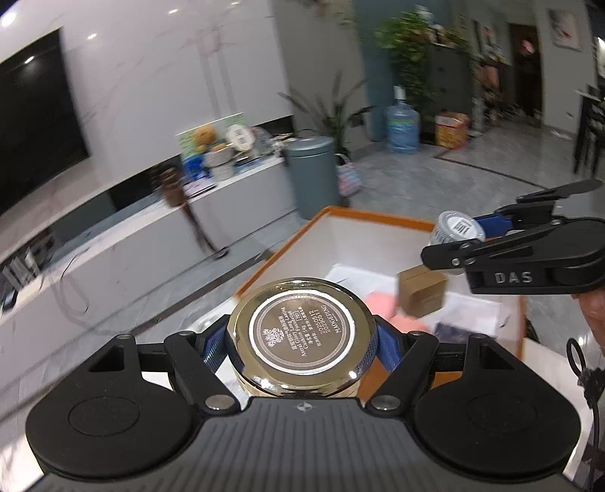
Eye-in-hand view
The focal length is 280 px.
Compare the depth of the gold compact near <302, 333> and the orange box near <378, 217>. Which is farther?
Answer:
the orange box
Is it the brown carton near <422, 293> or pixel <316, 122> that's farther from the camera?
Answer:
pixel <316, 122>
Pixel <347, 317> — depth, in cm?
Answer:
12.0 cm
